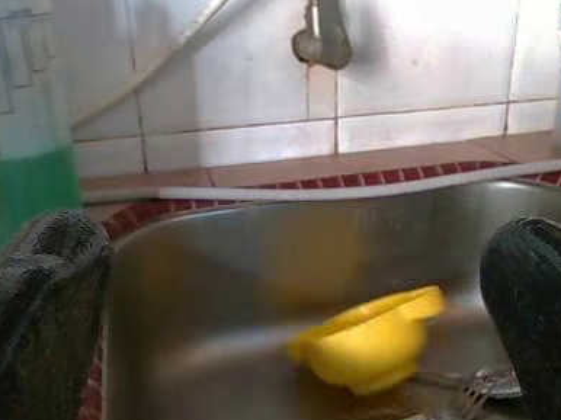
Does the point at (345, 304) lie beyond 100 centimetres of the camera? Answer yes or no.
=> no
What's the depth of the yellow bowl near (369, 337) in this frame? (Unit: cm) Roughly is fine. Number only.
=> 42
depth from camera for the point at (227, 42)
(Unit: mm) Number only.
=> 516
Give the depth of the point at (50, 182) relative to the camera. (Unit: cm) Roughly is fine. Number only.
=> 34
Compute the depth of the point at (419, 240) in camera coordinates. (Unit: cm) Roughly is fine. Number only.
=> 53
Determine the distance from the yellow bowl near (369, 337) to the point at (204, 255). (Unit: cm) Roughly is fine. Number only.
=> 15
